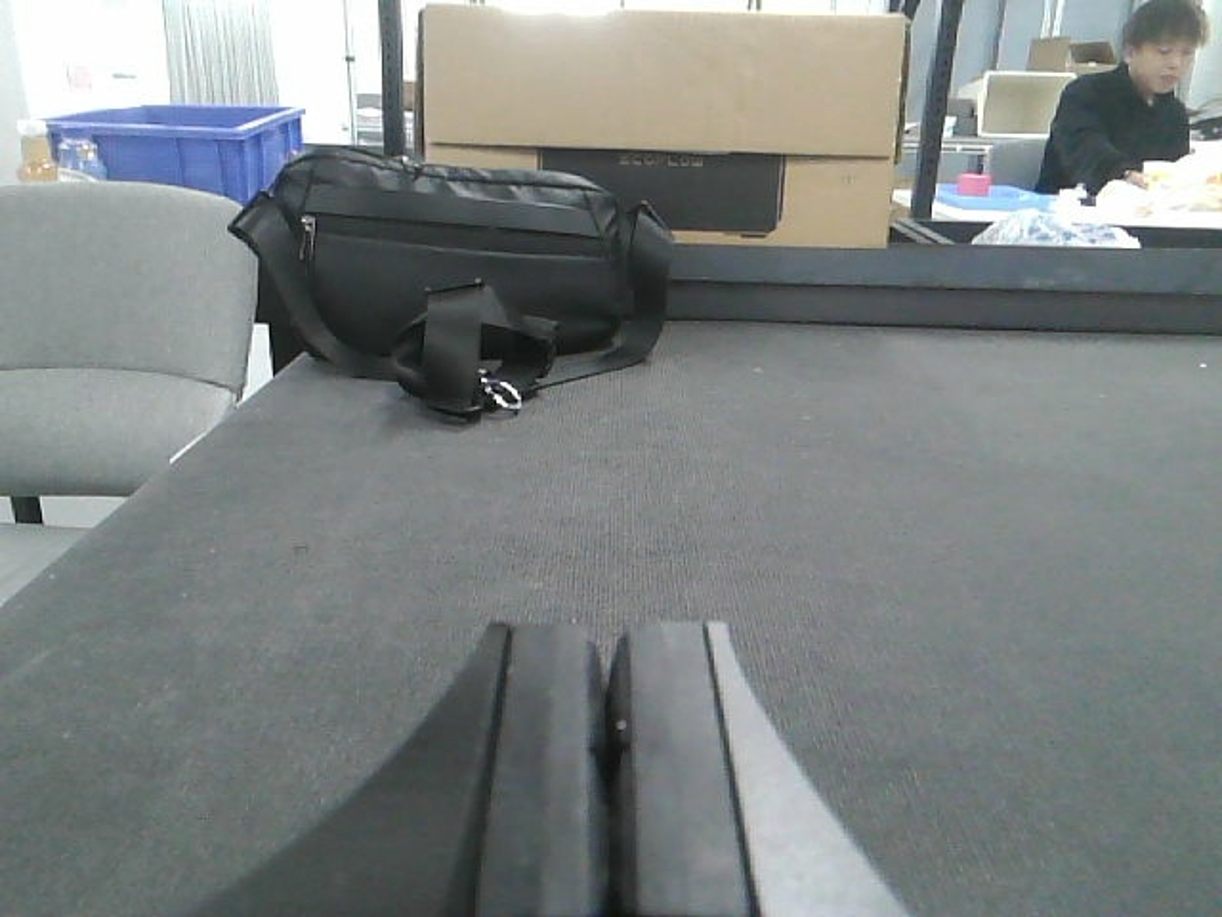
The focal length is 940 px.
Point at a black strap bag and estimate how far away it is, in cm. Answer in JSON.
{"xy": [459, 260], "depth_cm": 76.3}
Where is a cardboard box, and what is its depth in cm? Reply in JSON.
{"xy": [659, 117], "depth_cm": 88.1}
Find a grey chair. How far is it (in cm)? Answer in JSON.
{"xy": [104, 325], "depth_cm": 115.1}
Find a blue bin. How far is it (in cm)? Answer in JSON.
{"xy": [178, 146], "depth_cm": 137.6}
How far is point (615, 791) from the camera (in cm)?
8.1
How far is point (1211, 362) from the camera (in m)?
0.824
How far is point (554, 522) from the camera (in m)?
0.506
